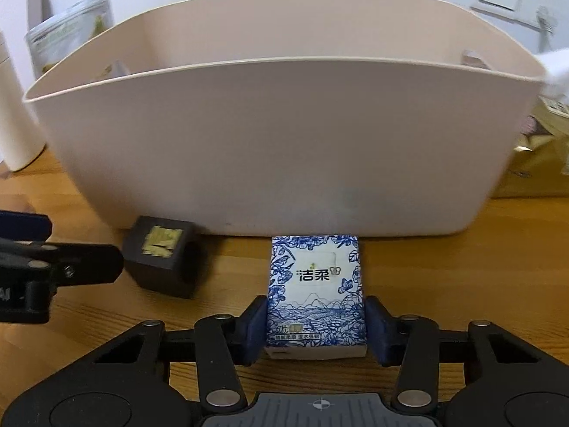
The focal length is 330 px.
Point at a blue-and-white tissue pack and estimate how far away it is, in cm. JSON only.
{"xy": [315, 296], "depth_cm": 13.8}
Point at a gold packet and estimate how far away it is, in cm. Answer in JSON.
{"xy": [558, 149], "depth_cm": 18.4}
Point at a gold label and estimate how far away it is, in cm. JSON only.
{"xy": [162, 239], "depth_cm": 16.0}
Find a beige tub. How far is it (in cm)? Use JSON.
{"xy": [280, 131], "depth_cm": 12.4}
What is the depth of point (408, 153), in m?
0.134
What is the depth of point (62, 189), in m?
0.237
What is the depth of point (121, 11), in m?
0.404
